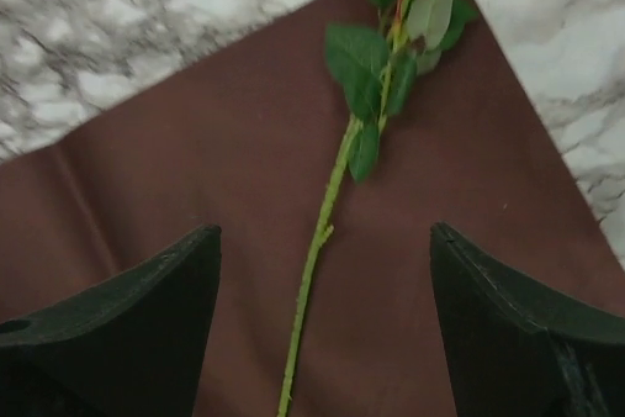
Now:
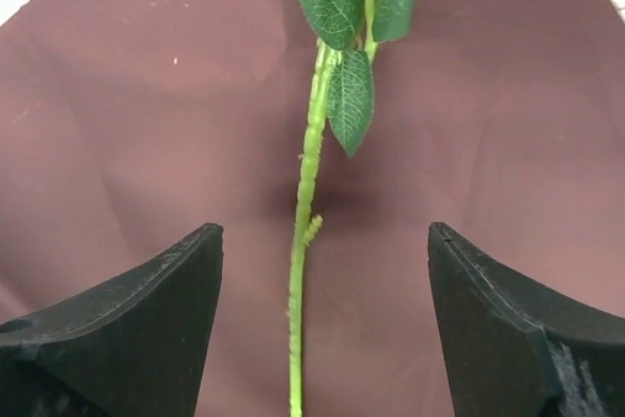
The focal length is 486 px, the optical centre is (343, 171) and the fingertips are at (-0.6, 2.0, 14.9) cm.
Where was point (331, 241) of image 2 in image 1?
[340, 253]
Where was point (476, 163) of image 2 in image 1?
[446, 215]
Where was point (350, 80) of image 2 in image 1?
[366, 140]
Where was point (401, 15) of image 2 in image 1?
[398, 99]
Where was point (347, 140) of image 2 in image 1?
[358, 175]
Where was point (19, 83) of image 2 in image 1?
[161, 116]
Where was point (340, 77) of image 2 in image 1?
[360, 138]
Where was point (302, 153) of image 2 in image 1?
[328, 184]
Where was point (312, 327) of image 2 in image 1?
[314, 311]
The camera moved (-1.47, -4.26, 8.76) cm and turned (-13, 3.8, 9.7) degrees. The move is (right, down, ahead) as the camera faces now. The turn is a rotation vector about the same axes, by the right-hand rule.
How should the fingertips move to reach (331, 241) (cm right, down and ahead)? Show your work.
In image 1: (340, 253)
Lens distortion: small
Corrected for the turn = (340, 253) rotated by (13, -3.8, -9.7) degrees = (312, 145)
Shift in y = 145 - 241 = -96 px
Pixels from centre = 145 - 171 = -26 px
Depth = (focal length * move down - pixels from centre * move ahead) / shift = (486 * (-4.26) - (-26) * 8.76) / (-96) = (-2070.36 - (-227.76)) / (-96) = -1842.6 / (-96) = 19.2 cm
Right of the camera = (x - centre x) * depth / focal length = (331 - 343) * 19.2 / 486 = -0.5 cm
Down from the camera = (y - centre y) * depth / focal length = (241 - 171) * 19.2 / 486 = 2.8 cm
Offset = (right, down, depth) - fingertips = (-0.5, 2.8, 19.2) - (-0.6, 2.0, 14.9) = (0.1, 0.8, 4.3) cm
Between the fingers? no
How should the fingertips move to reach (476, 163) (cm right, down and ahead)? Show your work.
In image 1: (446, 215)
Lens distortion: small
Corrected for the turn = (446, 215) rotated by (13, -3.8, -9.7) degrees = (410, 90)
Shift in y = 90 - 163 = -73 px
Pixels from centre = 90 - 171 = -81 px
Depth = (focal length * move down - pixels from centre * move ahead) / shift = (486 * (-4.26) - (-81) * 8.76) / (-73) = (-2070.36 - (-709.56)) / (-73) = -1360.8 / (-73) = 18.6 cm
Right of the camera = (x - centre x) * depth / focal length = (476 - 343) * 18.6 / 486 = 5.1 cm
Down from the camera = (y - centre y) * depth / focal length = (163 - 171) * 18.6 / 486 = -0.3 cm
Offset = (right, down, depth) - fingertips = (5.1, -0.3, 18.6) - (-0.6, 2.0, 14.9) = (5.7, -2.3, 3.7) cm
Between the fingers? no
